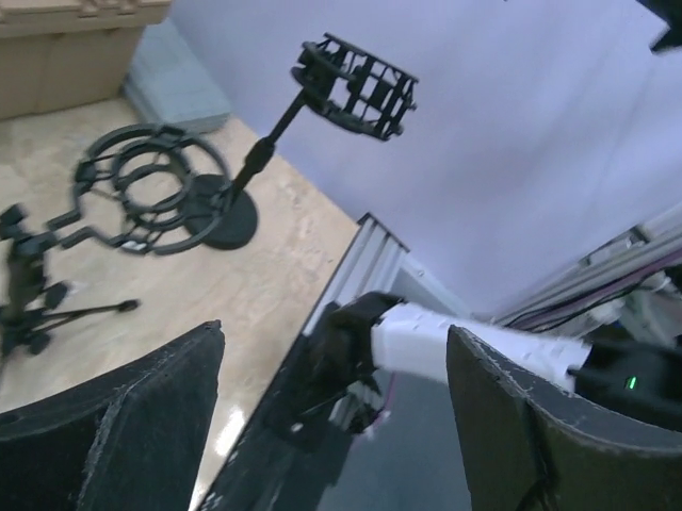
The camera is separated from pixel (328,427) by 21.6 in.
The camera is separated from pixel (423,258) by 31.6 in.
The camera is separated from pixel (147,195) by 22.3 in.
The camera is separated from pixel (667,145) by 22.7 in.
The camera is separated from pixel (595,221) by 26.1 in.
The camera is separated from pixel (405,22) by 23.3 in.
